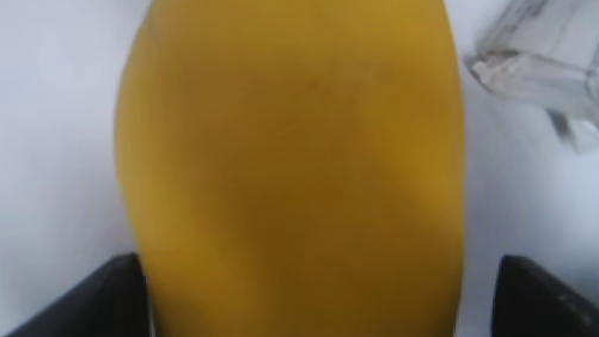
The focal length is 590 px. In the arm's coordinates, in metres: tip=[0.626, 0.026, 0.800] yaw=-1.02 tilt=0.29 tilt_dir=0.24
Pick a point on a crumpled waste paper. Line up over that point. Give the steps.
Crumpled waste paper: at (592, 30)
Spot straight below the gripper: (316, 294)
Offset right in the image ≈ 0.053 m
Offset up in the image ≈ 0.054 m
Image right, in the arm's axes = (cos(yaw), sin(yaw)) = (cos(-1.02), sin(-1.02)) = (0.523, -0.852)
Image up, in the arm's axes = (-sin(yaw), cos(yaw)) = (0.852, 0.523)
Move = offset right · image right + offset up · image up = 0.053 · (0.523, -0.852) + 0.054 · (0.852, 0.523) = (0.074, -0.017) m
New position = tip + move = (0.626, 0.026) + (0.074, -0.017) = (0.700, 0.009) m
Length of the move = √(0.074² + (-0.017)²) = 0.076 m
Already lined up (within 0.02 m)? 0.076 ≥ 0.02, so no
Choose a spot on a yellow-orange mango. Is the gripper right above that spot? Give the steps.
Yellow-orange mango: at (293, 149)
Spot straight below the gripper: (316, 294)
Offset right in the image ≈ -0.007 m
Offset up in the image ≈ 0.034 m
Image right, in the arm's axes = (cos(yaw), sin(yaw)) = (cos(-1.02), sin(-1.02)) = (0.523, -0.852)
Image up, in the arm's axes = (-sin(yaw), cos(yaw)) = (0.852, 0.523)
Move = offset right · image right + offset up · image up = -0.007 · (0.523, -0.852) + 0.034 · (0.852, 0.523) = (0.025, 0.024) m
New position = tip + move = (0.626, 0.026) + (0.025, 0.024) = (0.651, 0.050) m
Length of the move = √(0.025² + 0.024²) = 0.035 m
Lined up (within 0.02 m)? 0.035 ≥ 0.02, so no
